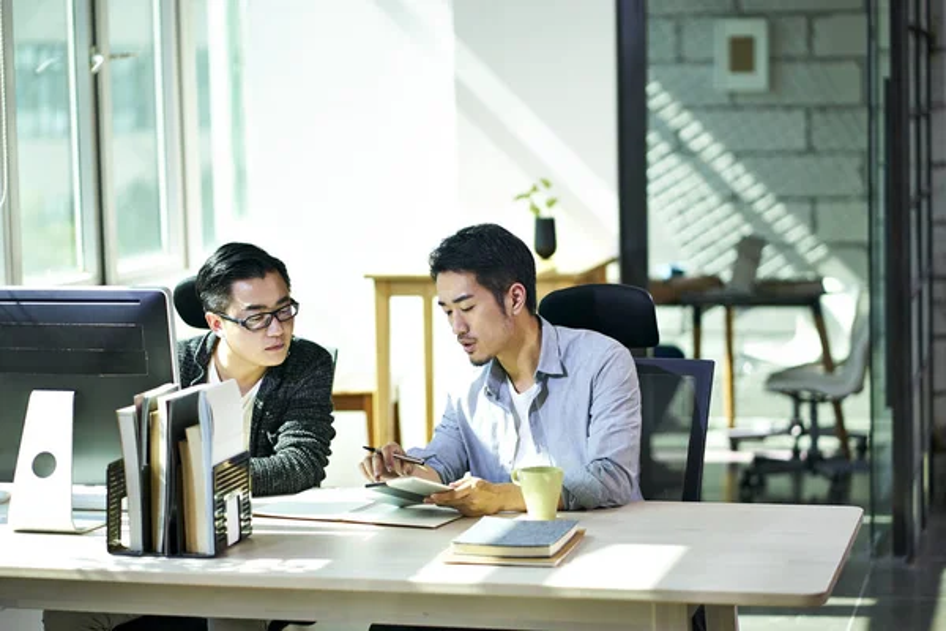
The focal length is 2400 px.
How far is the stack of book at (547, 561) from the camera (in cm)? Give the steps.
Edges: (453, 540), (580, 543)
True size ≈ 19.3 cm
Size in pixels = √((580 − 453)² + (543 − 540)²) = 127 px
Distance = focal length × true size ÷ size in pixels = 2400 × 19.3 ÷ 127 = 364.7 cm
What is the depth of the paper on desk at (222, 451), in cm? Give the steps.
Edges: (221, 381), (230, 546)
True size ≈ 26.6 cm
Size in pixels = √((230 − 221)² + (546 − 381)²) = 165 px
Distance = focal length × true size ÷ size in pixels = 2400 × 26.6 ÷ 165 = 386.9 cm
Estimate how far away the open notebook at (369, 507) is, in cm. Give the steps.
Edges: (253, 499), (460, 514)
True size ≈ 37.2 cm
Size in pixels = √((460 − 253)² + (514 − 499)²) = 208 px
Distance = focal length × true size ÷ size in pixels = 2400 × 37.2 ÷ 208 = 429.2 cm
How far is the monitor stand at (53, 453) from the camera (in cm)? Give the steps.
Edges: (54, 390), (55, 533)
True size ≈ 24.5 cm
Size in pixels = √((55 − 54)² + (533 − 390)²) = 143 px
Distance = focal length × true size ÷ size in pixels = 2400 × 24.5 ÷ 143 = 411.2 cm
